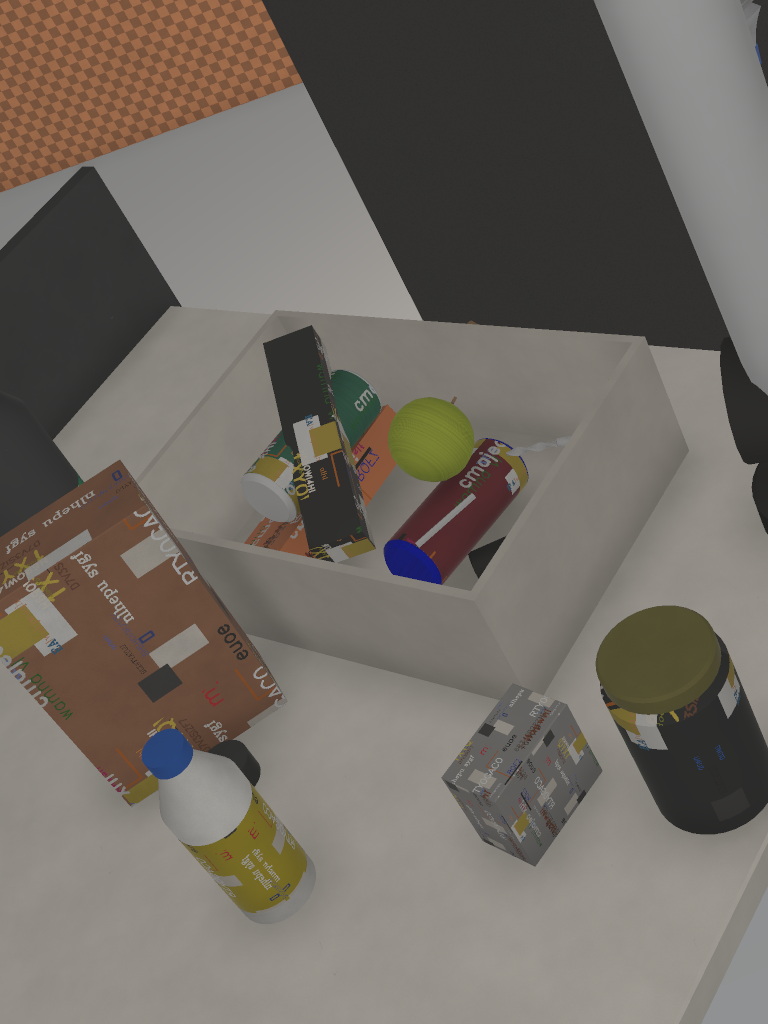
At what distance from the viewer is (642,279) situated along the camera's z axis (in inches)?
70.18

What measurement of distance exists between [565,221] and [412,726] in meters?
0.842

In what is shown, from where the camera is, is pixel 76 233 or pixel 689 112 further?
pixel 76 233

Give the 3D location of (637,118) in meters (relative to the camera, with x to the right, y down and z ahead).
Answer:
(0.264, -0.411, 1.601)

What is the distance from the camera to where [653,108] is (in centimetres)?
81.5

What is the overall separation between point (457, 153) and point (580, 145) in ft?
0.572

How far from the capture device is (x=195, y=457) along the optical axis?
4.309 ft

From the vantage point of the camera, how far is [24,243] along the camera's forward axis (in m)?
1.550

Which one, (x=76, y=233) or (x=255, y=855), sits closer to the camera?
(x=255, y=855)

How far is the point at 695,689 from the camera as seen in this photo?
0.870 metres

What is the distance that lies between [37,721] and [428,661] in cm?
37.9

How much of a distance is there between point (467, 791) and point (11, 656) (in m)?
0.338

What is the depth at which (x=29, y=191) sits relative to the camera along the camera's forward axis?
4.070m

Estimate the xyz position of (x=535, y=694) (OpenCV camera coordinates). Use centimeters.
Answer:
(9.8, 11.8, 99.4)

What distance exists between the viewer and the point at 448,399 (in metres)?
1.320

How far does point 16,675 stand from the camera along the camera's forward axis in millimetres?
1080

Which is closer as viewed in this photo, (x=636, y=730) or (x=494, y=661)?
(x=636, y=730)

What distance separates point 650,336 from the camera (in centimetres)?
185.1

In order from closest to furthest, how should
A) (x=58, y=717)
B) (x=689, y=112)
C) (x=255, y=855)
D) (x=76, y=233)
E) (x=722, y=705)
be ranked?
(x=689, y=112), (x=722, y=705), (x=255, y=855), (x=58, y=717), (x=76, y=233)

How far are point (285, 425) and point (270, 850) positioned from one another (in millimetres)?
356

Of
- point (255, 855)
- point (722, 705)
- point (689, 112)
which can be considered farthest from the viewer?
point (255, 855)

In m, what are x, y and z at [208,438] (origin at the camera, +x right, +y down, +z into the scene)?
(-0.151, -0.063, 1.322)

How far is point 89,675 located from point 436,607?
25.9cm
